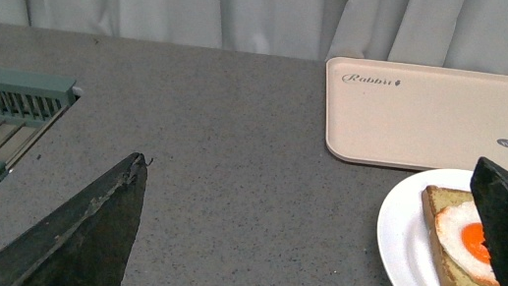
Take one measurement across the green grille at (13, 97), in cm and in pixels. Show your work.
Physical size ≈ 8.3 cm
Edges: (10, 123), (17, 70)
Size in pixels = √((17 − 10)² + (123 − 70)²) = 53 px
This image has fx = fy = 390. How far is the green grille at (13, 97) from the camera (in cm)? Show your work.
Distance from the camera = focal length × physical size ÷ size in pixels = 390 × 8.3 ÷ 53 = 61.1 cm
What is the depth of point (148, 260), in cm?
36.9
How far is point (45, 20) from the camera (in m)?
0.772
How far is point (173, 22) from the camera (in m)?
0.720
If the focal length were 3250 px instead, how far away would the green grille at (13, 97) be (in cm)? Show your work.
Distance from the camera = focal length × physical size ÷ size in pixels = 3250 × 8.3 ÷ 53 = 509.0 cm
